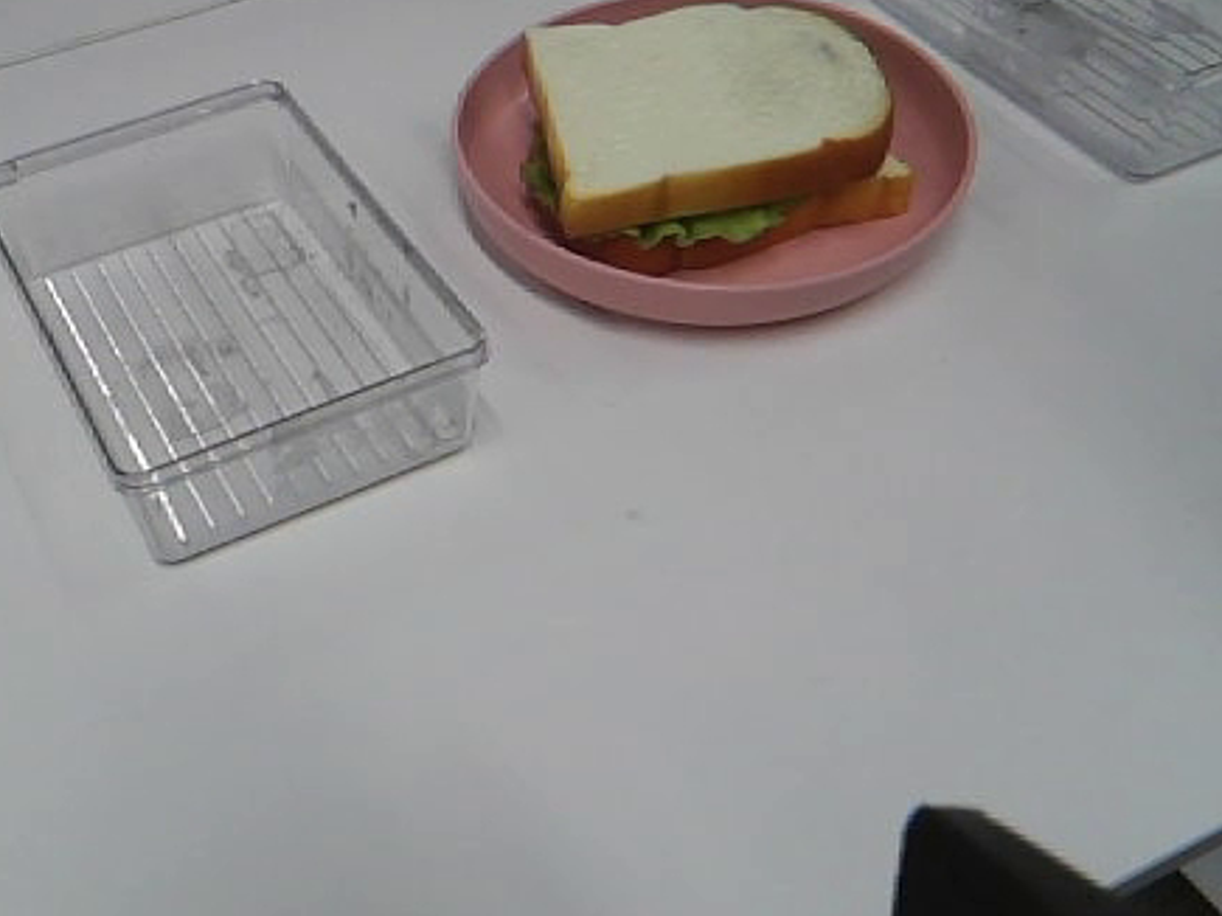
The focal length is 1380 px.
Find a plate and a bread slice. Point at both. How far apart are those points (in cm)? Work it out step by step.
Plate: at (821, 271), depth ≈ 54.0 cm
Bread slice: at (684, 110), depth ≈ 53.3 cm
Offset in the image plane ≈ 8.1 cm
Depth offset = 54.0 − 53.3 = 0.7 cm
Straight-line distance = √(offset in the image plane² + depth offset²) = √(8.1² + 0.7²) = 8.1 cm
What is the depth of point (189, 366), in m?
0.53
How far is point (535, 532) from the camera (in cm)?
47.1
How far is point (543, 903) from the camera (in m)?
0.38
